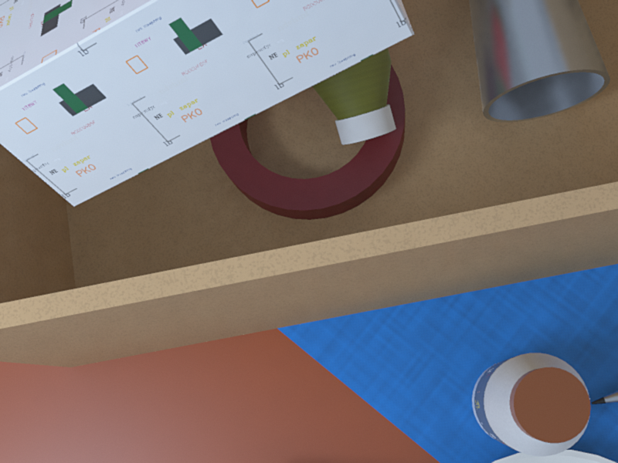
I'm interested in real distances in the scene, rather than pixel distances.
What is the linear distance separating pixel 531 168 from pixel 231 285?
9.02 inches

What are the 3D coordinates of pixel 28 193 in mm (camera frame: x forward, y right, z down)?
(425, -151, -21)

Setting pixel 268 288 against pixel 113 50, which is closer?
pixel 113 50

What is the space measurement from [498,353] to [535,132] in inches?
5.01

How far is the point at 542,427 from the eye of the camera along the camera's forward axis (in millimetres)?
315

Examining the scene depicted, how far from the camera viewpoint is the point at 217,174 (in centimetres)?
46.8

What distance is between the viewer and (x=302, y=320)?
433 millimetres

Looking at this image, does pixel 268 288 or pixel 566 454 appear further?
pixel 566 454

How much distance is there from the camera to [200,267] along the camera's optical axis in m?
0.285

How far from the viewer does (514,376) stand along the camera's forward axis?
0.339m

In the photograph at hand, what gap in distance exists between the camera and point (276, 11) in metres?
0.275

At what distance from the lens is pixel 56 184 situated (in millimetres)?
320

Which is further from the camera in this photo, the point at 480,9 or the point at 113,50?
the point at 480,9

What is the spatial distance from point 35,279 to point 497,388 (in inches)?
9.43

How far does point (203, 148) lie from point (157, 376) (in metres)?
0.136

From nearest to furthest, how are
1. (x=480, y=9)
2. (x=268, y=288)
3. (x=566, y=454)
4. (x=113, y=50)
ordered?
(x=113, y=50)
(x=268, y=288)
(x=566, y=454)
(x=480, y=9)

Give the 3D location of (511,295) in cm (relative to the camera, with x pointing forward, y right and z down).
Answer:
(43.7, 11.2, 3.6)

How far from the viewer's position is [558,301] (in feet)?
1.421

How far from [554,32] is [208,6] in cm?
20.2

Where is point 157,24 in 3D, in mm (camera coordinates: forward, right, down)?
(272, -52, -71)

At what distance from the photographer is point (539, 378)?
1.048 ft

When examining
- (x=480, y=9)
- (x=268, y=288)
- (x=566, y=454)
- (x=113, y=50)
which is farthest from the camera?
(x=480, y=9)

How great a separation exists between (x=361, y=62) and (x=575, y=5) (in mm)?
117
